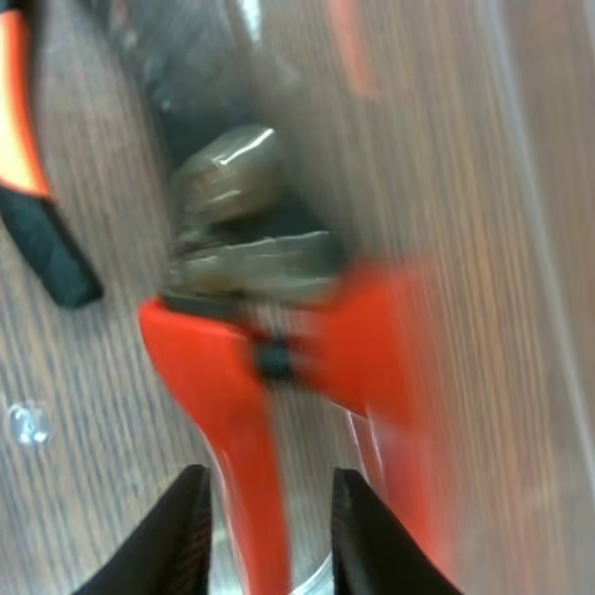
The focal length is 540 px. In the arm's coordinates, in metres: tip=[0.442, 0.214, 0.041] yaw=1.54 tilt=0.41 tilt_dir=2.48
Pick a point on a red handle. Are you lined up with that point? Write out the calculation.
Red handle: pixel (197, 346)
Going straight down, the gripper lands at: (232, 424)
Offset right in the image: about -0.009 m
Offset up in the image: about 0.020 m
Image right, in the arm's axes = (cos(yaw), sin(yaw)) = (cos(1.54), sin(1.54)) = (0.031, 1.000)
Image up, in the arm's axes = (-sin(yaw), cos(yaw)) = (-1.000, 0.031)
Move = offset right * image right + offset up * image up = -0.009 * (0.031, 1.000) + 0.020 * (-1.000, 0.031) = (-0.020, -0.008) m
Target = tip + move = (0.442, 0.214) + (-0.020, -0.008) = (0.422, 0.206) m
Length of the move = sqrt((-0.020)^2 + (-0.008)^2) = 0.022 m
Lined up (within 0.02 m)? 0.022 >= 0.02, so no
